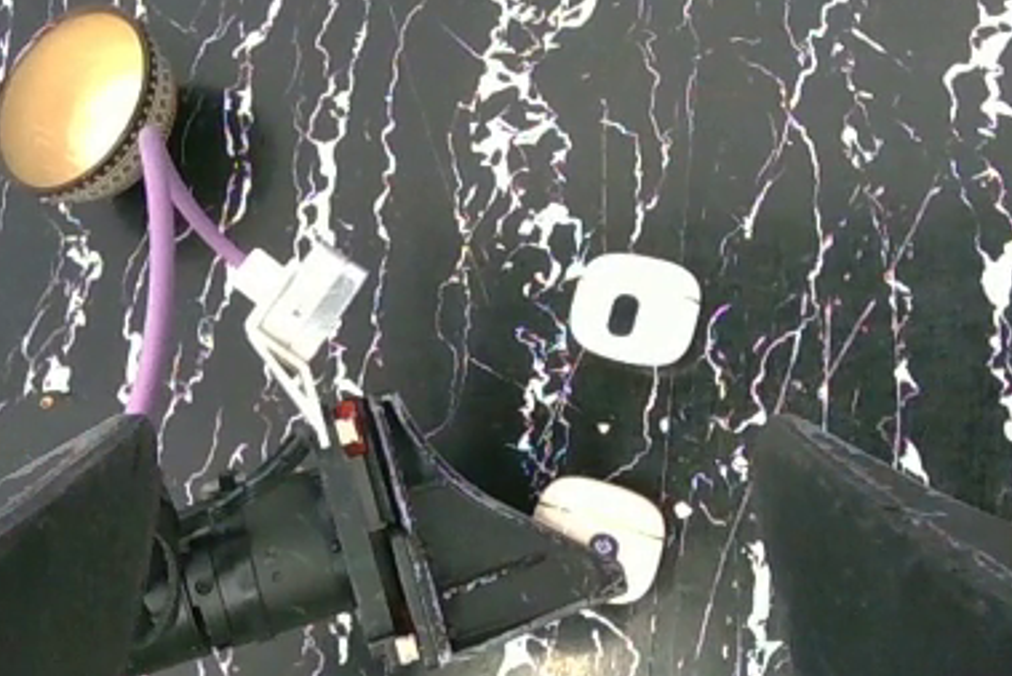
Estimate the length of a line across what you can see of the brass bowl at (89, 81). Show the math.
True span ≈ 10.6 cm
Edges: (32, 188), (138, 24)
Apparent span = √((138 − 32)² + (188 − 24)²) = 195 px
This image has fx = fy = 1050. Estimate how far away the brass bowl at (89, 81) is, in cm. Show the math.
Distance = focal length × true span / apparent span = 1050 × 10.6 / 195 = 57.1 cm
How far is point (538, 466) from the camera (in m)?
0.46
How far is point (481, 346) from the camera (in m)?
0.49
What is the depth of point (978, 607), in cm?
8.4
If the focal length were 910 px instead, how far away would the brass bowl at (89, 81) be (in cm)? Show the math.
Distance = focal length × true span / apparent span = 910 × 10.6 / 195 = 49.5 cm
